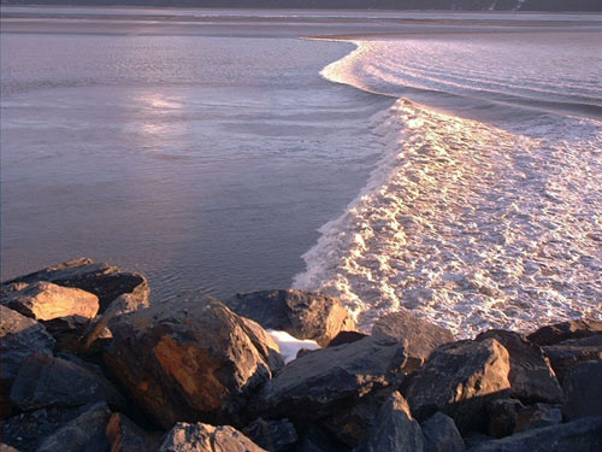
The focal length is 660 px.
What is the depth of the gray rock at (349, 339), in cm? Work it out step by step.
Edge pixels: (327, 345), (367, 336)
Real size ~ 26.6 cm
Apparent size = sqrt((367 - 327)**2 + (345 - 336)**2) = 41 px
Distance from the camera = focal length * real size / apparent size = 660 * 26.6 / 41 = 428.2 cm
